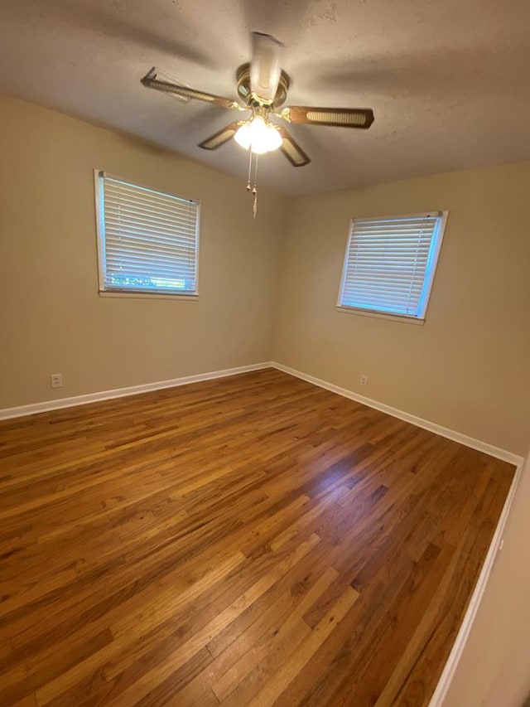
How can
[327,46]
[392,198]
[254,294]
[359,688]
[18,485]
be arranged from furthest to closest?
[254,294]
[392,198]
[18,485]
[327,46]
[359,688]

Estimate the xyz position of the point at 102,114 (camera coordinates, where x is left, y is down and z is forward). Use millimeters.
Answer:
(1267, -1857, 2238)

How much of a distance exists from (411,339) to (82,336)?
3346 millimetres

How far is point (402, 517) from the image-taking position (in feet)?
5.97

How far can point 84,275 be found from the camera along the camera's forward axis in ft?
8.69

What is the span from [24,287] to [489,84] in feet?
11.2

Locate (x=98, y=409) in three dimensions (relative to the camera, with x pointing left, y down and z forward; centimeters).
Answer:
(161, 55, 279)

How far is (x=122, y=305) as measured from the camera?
2.93 m

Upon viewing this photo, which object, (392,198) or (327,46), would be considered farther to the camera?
(392,198)

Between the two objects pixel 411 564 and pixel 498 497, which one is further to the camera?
pixel 498 497

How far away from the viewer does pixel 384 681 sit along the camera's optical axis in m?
1.06

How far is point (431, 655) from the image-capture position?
1.15 metres

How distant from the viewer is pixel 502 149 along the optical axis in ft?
7.15

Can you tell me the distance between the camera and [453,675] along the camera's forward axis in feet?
3.34

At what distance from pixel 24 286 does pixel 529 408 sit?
14.4 feet

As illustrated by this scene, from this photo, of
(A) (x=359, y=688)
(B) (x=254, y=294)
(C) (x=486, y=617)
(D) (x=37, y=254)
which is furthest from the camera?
(B) (x=254, y=294)

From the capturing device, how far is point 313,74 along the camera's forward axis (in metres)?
1.61

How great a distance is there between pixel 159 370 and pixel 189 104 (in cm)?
248

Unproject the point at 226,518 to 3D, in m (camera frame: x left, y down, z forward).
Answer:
(0.23, 0.97, 1.69)

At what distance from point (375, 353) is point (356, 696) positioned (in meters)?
2.84

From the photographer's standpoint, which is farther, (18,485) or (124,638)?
(18,485)

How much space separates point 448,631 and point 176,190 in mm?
3810

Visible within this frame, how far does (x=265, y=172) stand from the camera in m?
3.15
